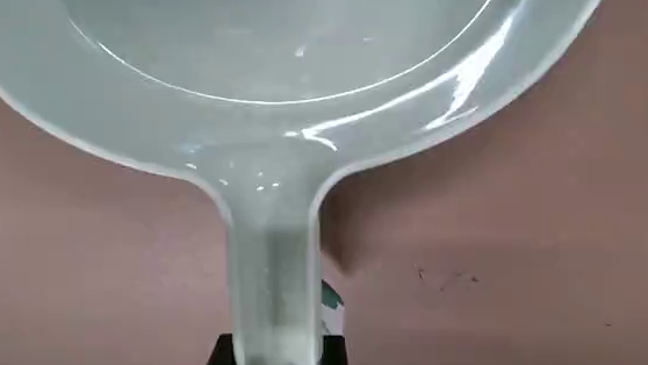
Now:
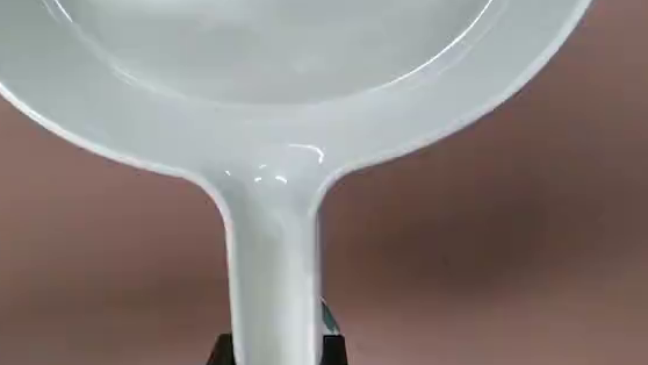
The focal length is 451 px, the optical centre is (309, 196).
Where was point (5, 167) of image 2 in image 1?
[8, 243]
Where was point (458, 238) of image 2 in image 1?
out of view
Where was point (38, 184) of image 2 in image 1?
[58, 273]
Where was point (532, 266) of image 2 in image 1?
out of view
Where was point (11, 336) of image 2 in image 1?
out of view
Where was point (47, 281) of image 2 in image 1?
out of view
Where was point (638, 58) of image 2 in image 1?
out of view
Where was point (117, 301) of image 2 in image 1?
out of view
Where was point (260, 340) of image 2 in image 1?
moved
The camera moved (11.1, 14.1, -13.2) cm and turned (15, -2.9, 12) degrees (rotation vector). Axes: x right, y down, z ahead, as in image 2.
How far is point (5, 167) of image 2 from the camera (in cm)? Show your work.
Same point in image 1: (8, 243)
Lens distortion: small
Without the rotation = (8, 243) rotated by (-15, 2.9, -12) degrees = (46, 429)
Shift in y = 429 - 167 = 262 px
Pixels from centre = 429 - 196 = 233 px
Depth = (focal length × move down - pixels from centre × move ahead) / shift = (451 × 14.1 - 233 × (-13.2)) / 262 = (6359.1 - (-3075.6)) / 262 = 9434.7 / 262 = 36.0 cm
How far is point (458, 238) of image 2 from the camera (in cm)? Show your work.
Same point in image 1: out of view, so can't triangulate
Estimated depth ≈ 35.5 cm
